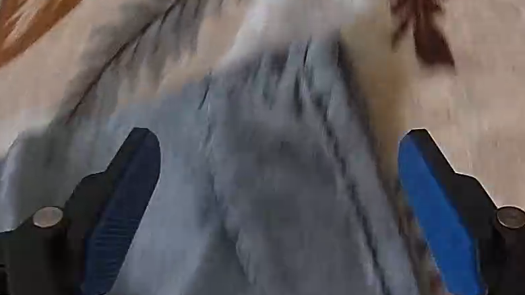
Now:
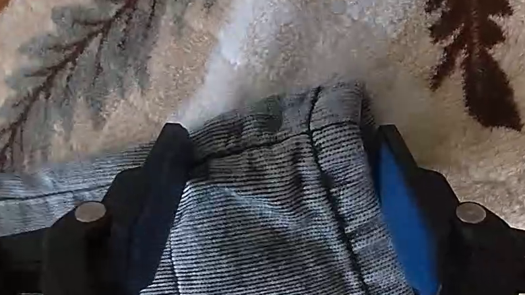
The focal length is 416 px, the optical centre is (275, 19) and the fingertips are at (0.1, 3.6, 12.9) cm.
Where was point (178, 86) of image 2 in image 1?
[217, 49]
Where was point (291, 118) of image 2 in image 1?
[292, 64]
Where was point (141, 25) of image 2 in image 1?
[191, 12]
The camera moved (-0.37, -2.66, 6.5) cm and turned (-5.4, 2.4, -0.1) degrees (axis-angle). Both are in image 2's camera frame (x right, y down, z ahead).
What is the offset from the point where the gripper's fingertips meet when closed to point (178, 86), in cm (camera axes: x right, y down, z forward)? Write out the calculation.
Same point in image 1: (217, 49)
Lens distortion: small
Corrected for the turn = (217, 49) rotated by (5.4, -2.4, 0.1) degrees = (199, 10)
Shift in y = 10 - 86 = -76 px
Pixels from centre = 10 - 19 = -9 px
Depth = (focal length * move down - pixels from centre * move ahead) / shift = (416 * (-2.66) - (-9) * 6.5) / (-76) = (-1106.56 - (-58.5)) / (-76) = -1048.06 / (-76) = 13.8 cm
Right of the camera = (x - centre x) * depth / focal length = (178 - 275) * 13.8 / 416 = -3.2 cm
Down from the camera = (y - centre y) * depth / focal length = (86 - 19) * 13.8 / 416 = 2.2 cm
Offset = (right, down, depth) - fingertips = (-3.2, 2.2, 13.8) - (0.1, 3.6, 12.9) = (-3.3, -1.4, 0.9) cm
Between the fingers? maybe
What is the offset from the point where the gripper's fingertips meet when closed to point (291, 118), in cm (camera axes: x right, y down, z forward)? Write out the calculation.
Same point in image 1: (292, 64)
Lens distortion: small
Corrected for the turn = (292, 64) rotated by (5.4, -2.4, 0.1) degrees = (274, 25)
Shift in y = 25 - 118 = -93 px
Pixels from centre = 25 - 19 = 6 px
Depth = (focal length * move down - pixels from centre * move ahead) / shift = (416 * (-2.66) - 6 * 6.5) / (-93) = (-1106.56 - 39) / (-93) = -1145.56 / (-93) = 12.3 cm
Right of the camera = (x - centre x) * depth / focal length = (291 - 275) * 12.3 / 416 = 0.5 cm
Down from the camera = (y - centre y) * depth / focal length = (118 - 19) * 12.3 / 416 = 2.9 cm
Offset = (right, down, depth) - fingertips = (0.5, 2.9, 12.3) - (0.1, 3.6, 12.9) = (0.4, -0.7, -0.6) cm
Between the fingers? yes
